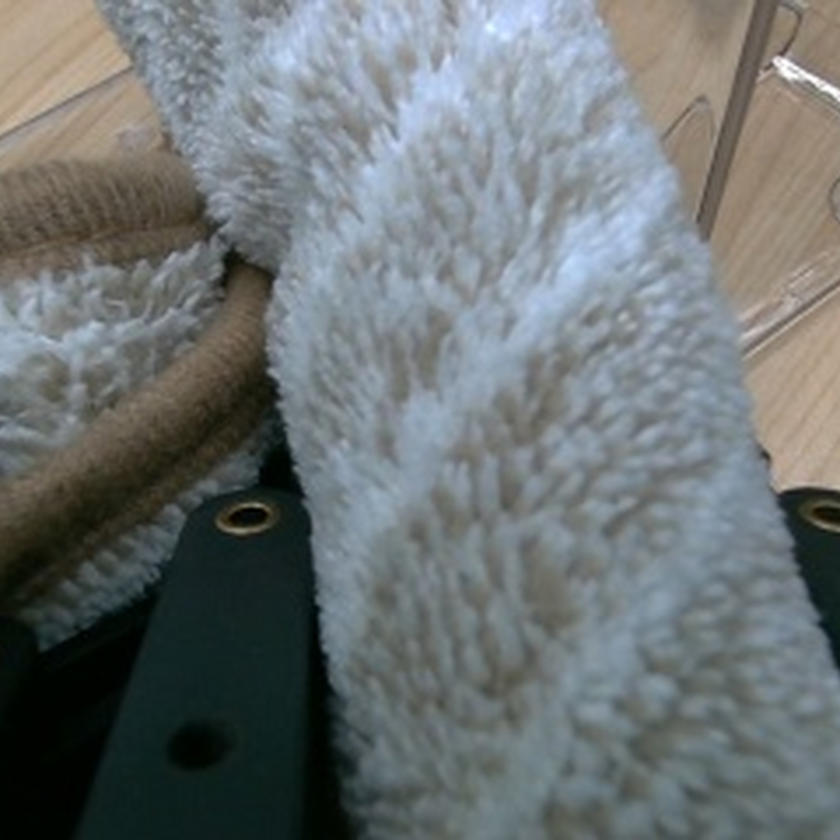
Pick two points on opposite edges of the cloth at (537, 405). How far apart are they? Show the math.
True size: about 4.4 cm
Edge pixels: (302, 478), (733, 345)
Size in the image = sqrt((733 - 302)^2 + (478 - 345)^2) = 451 px
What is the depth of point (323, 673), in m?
0.069
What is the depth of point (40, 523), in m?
0.078
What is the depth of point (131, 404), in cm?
8.6
